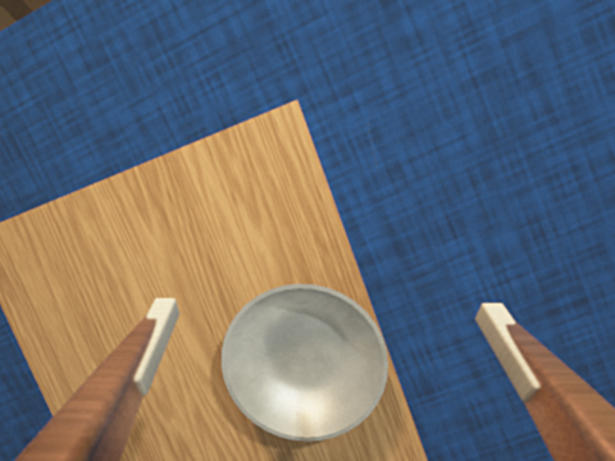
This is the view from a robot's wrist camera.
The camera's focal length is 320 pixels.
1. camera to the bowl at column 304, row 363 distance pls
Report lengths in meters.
Approximately 0.245 meters.
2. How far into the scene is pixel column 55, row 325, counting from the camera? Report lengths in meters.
Approximately 0.254 meters.
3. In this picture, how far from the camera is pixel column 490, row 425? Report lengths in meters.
Approximately 0.251 meters.
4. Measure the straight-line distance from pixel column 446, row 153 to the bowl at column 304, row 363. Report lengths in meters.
Approximately 0.184 meters.
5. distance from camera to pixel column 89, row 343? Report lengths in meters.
Approximately 0.255 meters.
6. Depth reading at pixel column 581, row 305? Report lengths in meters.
Approximately 0.237 meters.
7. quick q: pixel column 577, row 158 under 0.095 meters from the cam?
No.
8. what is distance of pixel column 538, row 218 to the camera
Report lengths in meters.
Approximately 0.231 meters.
